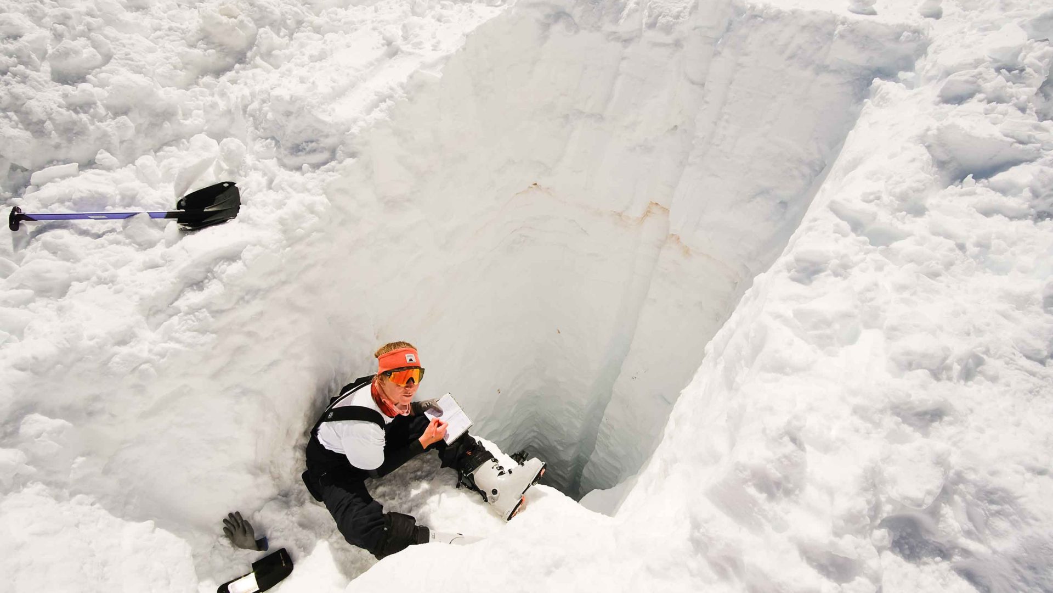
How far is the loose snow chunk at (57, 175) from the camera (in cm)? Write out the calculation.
Opposite edges: (29, 181), (78, 166)
Real size ≈ 28.2 cm
Size in pixels = √((78 - 29)² + (181 - 166)²) = 51 px
Focal length ≈ 520 px
Depth = focal length × real size / size in pixels = 520 × 28.2 / 51 = 287.5 cm
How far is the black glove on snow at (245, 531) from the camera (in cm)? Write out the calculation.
Opposite edges: (226, 516), (265, 551)
Real size ≈ 28.8 cm
Size in pixels = √((265 - 226)² + (551 - 516)²) = 52 px
Depth = focal length × real size / size in pixels = 520 × 28.8 / 52 = 288.0 cm
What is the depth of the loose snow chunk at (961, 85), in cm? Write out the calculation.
Opposite edges: (939, 89), (980, 88)
Real size ≈ 20.7 cm
Size in pixels = √((980 - 939)² + (89 - 88)²) = 41 px
Depth = focal length × real size / size in pixels = 520 × 20.7 / 41 = 262.5 cm
